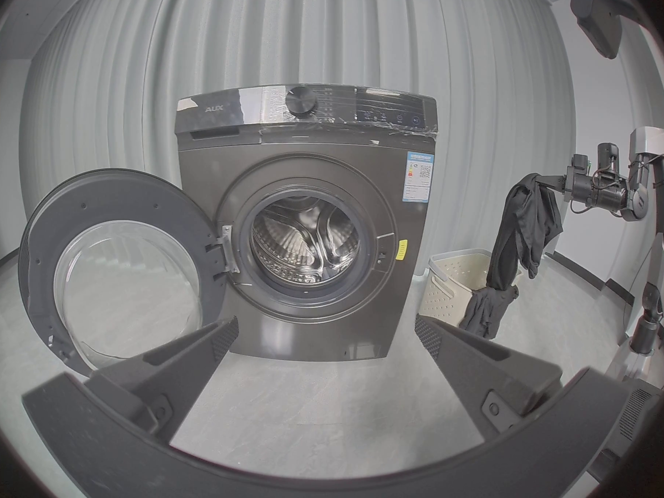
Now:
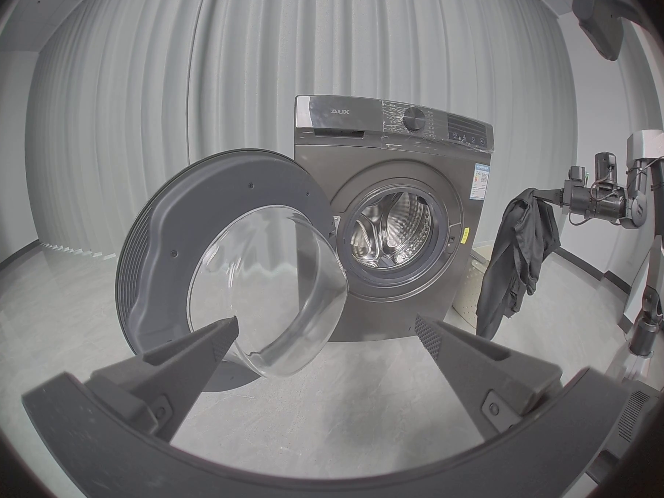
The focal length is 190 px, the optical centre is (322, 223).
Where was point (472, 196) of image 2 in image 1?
[407, 198]
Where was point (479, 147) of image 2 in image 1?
[411, 128]
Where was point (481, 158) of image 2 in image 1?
[417, 145]
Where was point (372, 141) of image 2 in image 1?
[250, 137]
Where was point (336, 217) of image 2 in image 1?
[227, 227]
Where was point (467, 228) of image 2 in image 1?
[403, 241]
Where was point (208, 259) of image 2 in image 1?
[60, 267]
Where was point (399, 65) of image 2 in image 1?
[352, 51]
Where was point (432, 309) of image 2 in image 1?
[371, 334]
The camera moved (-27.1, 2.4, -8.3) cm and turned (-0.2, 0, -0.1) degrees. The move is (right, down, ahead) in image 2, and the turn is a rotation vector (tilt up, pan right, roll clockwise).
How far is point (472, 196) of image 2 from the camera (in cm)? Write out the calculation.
In image 1: (407, 198)
Lens distortion: too large to triangulate
Estimated depth ≈ 49.1 cm
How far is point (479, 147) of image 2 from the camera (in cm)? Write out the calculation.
In image 1: (411, 128)
Lens distortion: too large to triangulate
Estimated depth ≈ 43.0 cm
